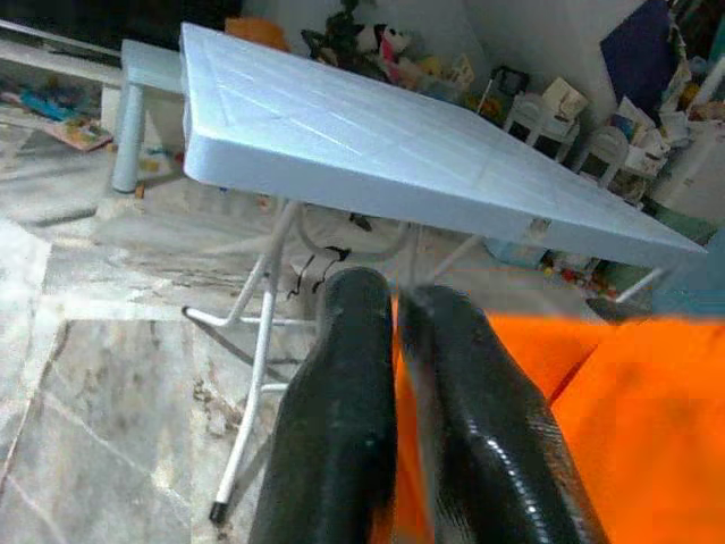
Of the spot at [418, 155] and the spot at [112, 191], the camera is closer to the spot at [418, 155].
The distance between the lens and the spot at [289, 197] is 42.1 centimeters.
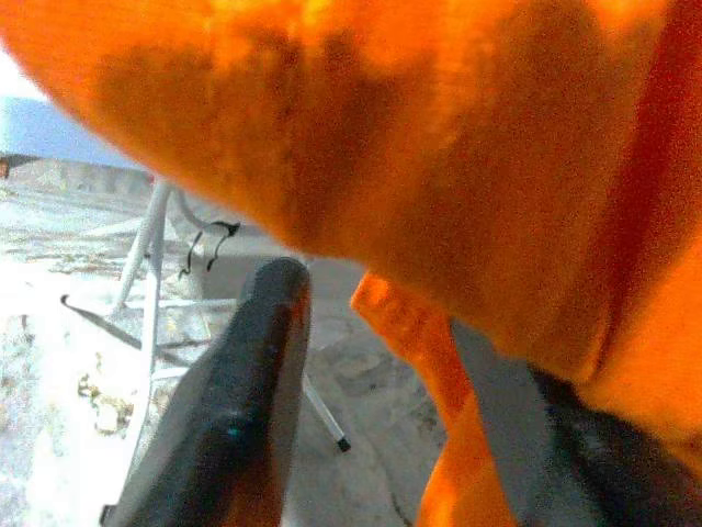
Of the spot at [48, 323] and the spot at [24, 446], the camera is closer to the spot at [24, 446].
The distance between the lens and the spot at [69, 326] is 98.9 centimeters.
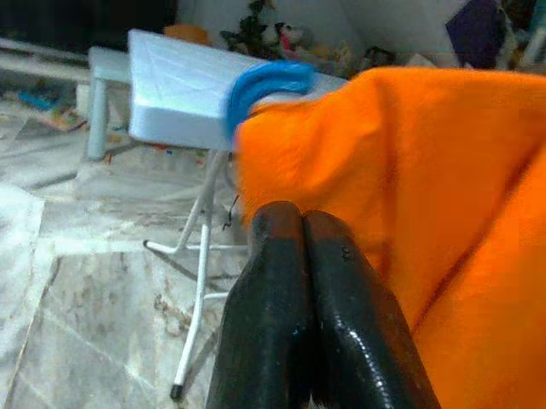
The distance between the lens and the spot at [324, 248] is 8.4 centimeters.
